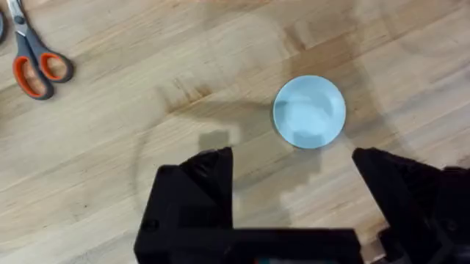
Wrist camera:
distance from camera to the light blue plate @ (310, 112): 422 millimeters
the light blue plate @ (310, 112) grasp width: 116 millimeters
